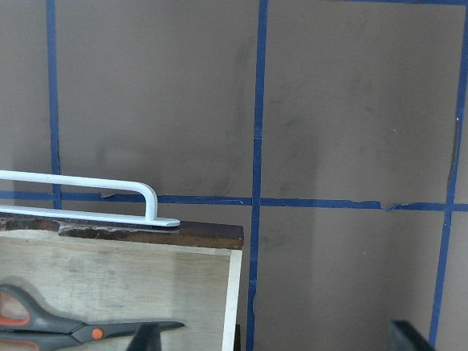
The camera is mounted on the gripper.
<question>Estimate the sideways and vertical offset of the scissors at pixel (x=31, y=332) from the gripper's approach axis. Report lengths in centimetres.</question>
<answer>left 21.1 cm and down 9.0 cm</answer>
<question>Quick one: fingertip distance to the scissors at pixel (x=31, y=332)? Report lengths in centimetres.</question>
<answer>29.2 cm</answer>
